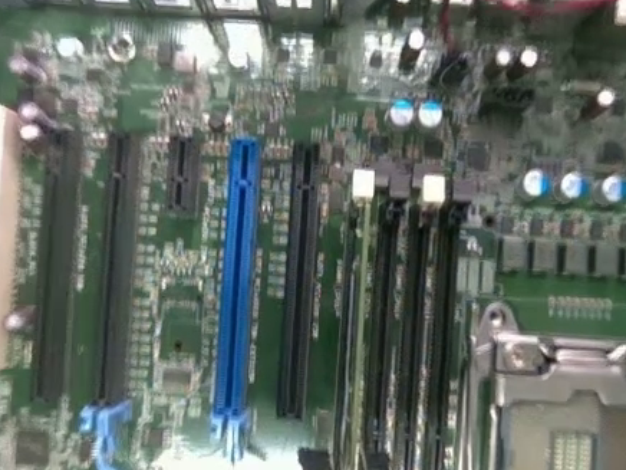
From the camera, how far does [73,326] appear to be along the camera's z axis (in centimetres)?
19.0

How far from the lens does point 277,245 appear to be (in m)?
0.191

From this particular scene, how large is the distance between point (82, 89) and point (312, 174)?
0.085 m

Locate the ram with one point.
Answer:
[356,338]

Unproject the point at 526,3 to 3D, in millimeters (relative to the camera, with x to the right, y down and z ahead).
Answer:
(68, -74, 182)

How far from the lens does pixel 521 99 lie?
185 millimetres

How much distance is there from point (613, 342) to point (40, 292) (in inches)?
7.57

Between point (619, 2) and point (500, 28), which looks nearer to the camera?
point (619, 2)

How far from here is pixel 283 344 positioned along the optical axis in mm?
187

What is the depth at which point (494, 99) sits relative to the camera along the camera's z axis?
0.606 ft

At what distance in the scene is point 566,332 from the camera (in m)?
0.188

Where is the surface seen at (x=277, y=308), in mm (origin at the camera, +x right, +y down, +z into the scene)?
(-12, 25, 190)

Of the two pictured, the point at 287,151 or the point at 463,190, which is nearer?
the point at 463,190

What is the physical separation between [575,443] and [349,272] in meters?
0.094

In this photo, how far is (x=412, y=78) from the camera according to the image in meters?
0.195

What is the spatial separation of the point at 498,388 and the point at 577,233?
2.32 inches

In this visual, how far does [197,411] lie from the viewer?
18.8cm
